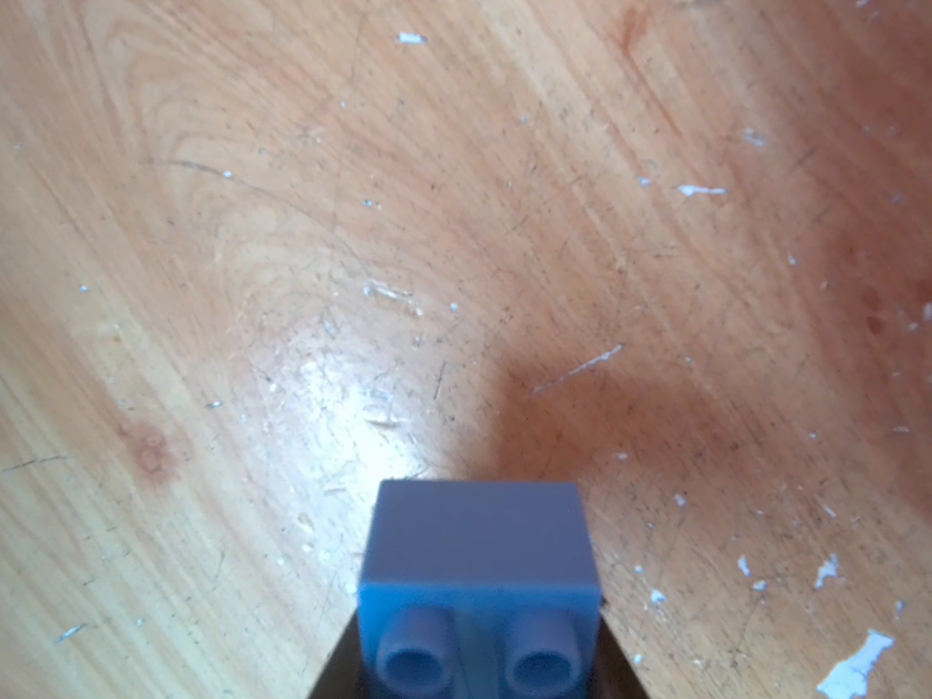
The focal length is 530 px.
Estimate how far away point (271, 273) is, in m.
0.118
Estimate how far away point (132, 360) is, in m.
0.124
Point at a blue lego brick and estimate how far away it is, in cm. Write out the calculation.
Position in the image: (478, 596)
Edges: (361, 645), (594, 645)
Apparent size = 594 - 361 = 233 px
True size ≈ 3.3 cm
Depth = focal length · true size / apparent size = 530 · 3.3 / 233 = 7.5 cm
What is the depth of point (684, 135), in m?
0.106
